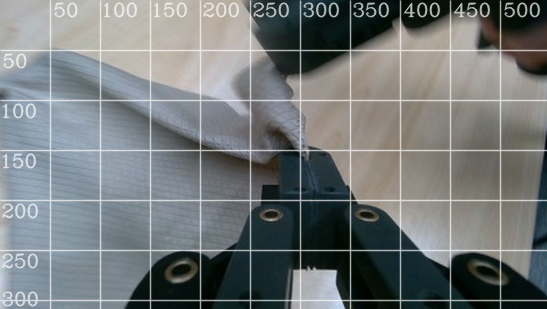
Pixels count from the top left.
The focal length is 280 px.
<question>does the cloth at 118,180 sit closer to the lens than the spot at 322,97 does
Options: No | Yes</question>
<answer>Yes</answer>
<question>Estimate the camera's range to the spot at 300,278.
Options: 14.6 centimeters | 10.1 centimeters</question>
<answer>14.6 centimeters</answer>
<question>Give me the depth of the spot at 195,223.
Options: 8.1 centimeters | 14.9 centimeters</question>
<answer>14.9 centimeters</answer>
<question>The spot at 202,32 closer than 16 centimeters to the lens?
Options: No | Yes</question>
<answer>No</answer>
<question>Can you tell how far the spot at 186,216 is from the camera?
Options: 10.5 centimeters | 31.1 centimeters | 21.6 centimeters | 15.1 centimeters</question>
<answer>15.1 centimeters</answer>
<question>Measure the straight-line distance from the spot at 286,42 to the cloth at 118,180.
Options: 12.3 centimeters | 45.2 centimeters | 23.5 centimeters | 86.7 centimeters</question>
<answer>12.3 centimeters</answer>
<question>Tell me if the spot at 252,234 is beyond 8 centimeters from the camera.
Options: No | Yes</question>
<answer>No</answer>
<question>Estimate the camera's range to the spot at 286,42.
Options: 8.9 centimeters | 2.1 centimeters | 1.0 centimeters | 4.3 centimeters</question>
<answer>8.9 centimeters</answer>
